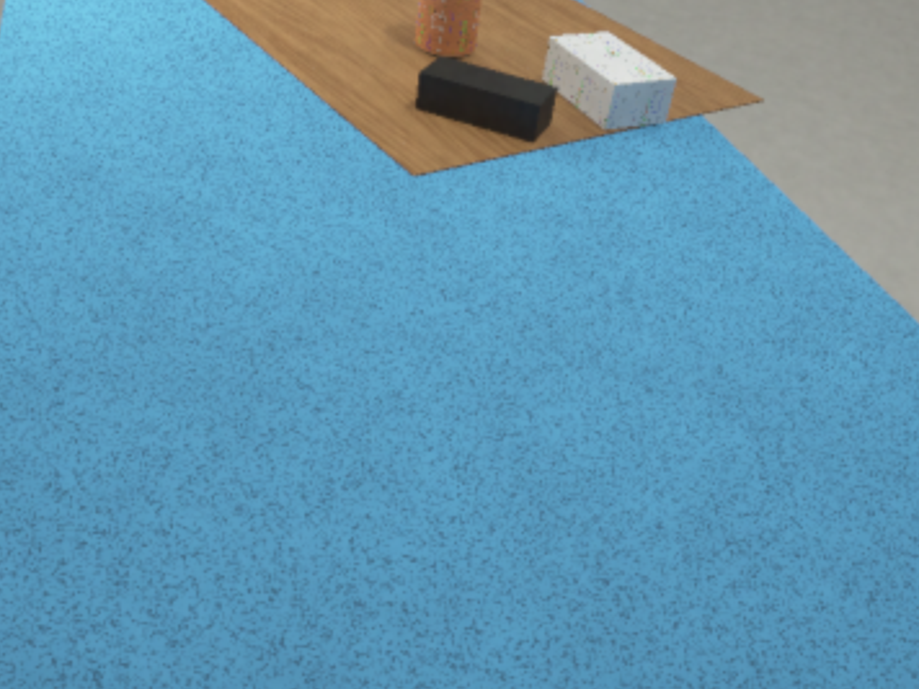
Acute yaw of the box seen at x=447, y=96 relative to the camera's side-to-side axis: 23 degrees
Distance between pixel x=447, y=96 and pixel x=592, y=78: 14.6 cm
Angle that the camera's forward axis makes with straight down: 53 degrees
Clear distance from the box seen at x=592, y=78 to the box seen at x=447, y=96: 4.7 cm
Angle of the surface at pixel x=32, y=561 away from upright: 90 degrees
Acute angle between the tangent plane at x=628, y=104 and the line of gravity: 0 degrees
